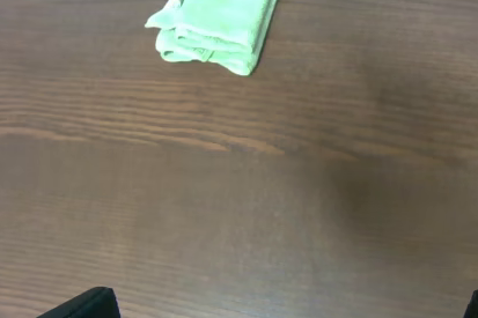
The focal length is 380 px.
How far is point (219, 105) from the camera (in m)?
0.418
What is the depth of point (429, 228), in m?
0.356
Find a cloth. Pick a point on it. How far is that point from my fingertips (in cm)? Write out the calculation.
Where the fingertips would meet: pixel (283, 308), depth ≈ 9.5 cm
Cloth: pixel (213, 17), depth ≈ 40.9 cm
Forward = object depth − fingertip depth = 40.9 − 9.5 = 31.4 cm
Right of the fingertips ≈ -7.9 cm
Down from the fingertips ≈ -20.5 cm
Straight-line distance = √(forward² + right² + down²) = √(31.4² + (-7.9)² + (-20.5)²) = 38.3 cm
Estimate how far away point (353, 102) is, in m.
0.406
